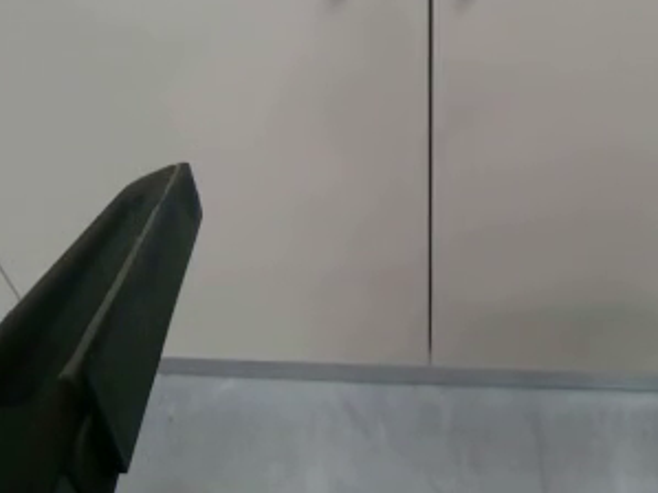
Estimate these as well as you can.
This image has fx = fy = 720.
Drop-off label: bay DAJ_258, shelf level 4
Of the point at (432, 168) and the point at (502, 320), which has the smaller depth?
the point at (432, 168)
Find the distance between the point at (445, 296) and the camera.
around 644mm
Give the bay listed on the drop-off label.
The bay listed is DAJ_258.
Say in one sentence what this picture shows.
It shows a dark gripper finger in front of pale, closed cupboard-like doors above a grey surface.
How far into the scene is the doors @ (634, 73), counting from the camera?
around 460mm
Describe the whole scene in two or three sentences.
Two plain, pale beige panels that look like cupboard doors fill most of the view, with a narrow dark vertical gap between them. Below them is a grey strip and a lighter grey, slightly marked surface. A dark, tapered gripper finger reaches in from the lower left.
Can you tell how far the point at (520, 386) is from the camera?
around 807mm
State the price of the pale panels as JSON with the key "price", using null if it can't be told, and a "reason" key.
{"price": null, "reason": "The price of the panels can't be told from a photo."}
